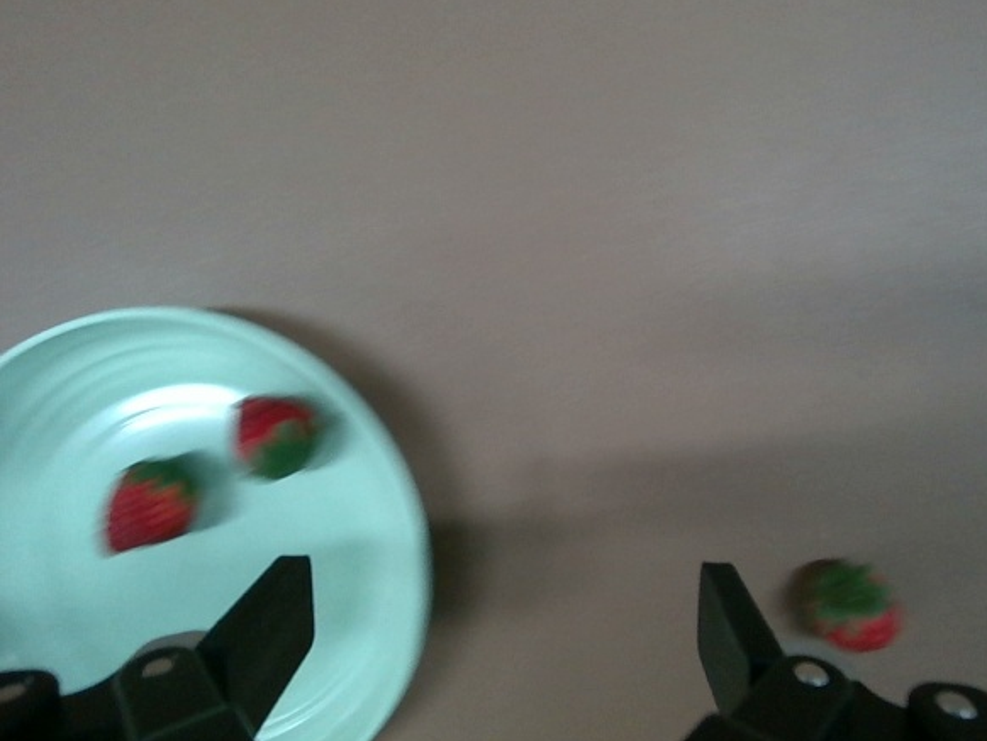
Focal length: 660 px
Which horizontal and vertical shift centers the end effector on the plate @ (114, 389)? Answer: The alignment correction needed for the plate @ (114, 389) in the gripper frame is 6 in to the left and 2 in up.
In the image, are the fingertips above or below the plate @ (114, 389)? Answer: The fingertips appear below the plate @ (114, 389) in the image.
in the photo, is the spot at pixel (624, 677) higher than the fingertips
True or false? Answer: False.
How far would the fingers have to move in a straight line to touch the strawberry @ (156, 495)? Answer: Measured at the fingertips, my distance to the strawberry @ (156, 495) is 6 in.
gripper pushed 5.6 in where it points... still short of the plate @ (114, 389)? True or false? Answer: false
